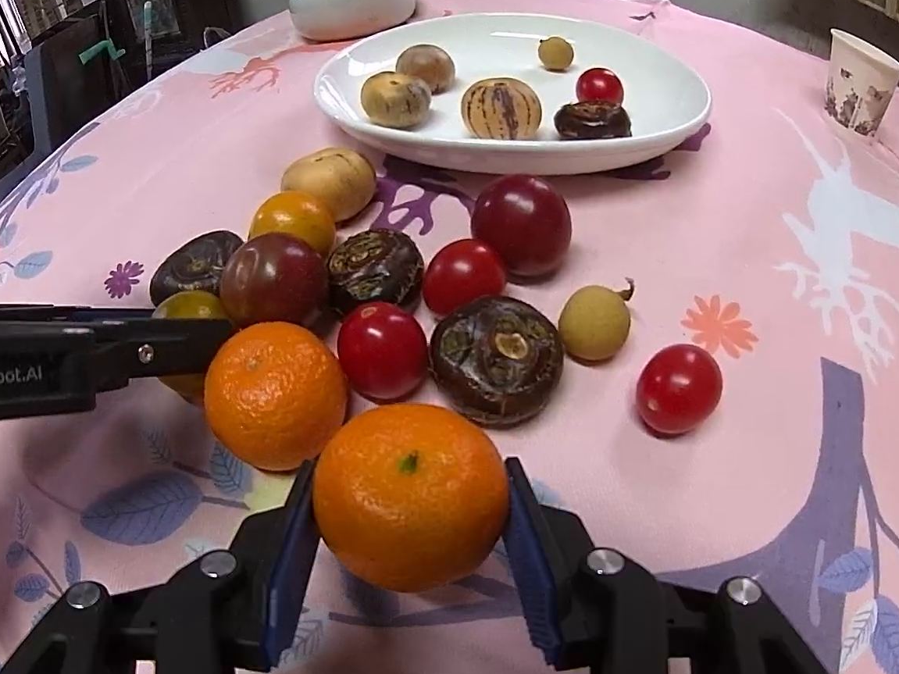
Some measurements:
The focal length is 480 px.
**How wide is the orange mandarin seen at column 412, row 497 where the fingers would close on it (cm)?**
4.2 cm

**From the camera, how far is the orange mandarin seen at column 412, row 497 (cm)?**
9.1 cm

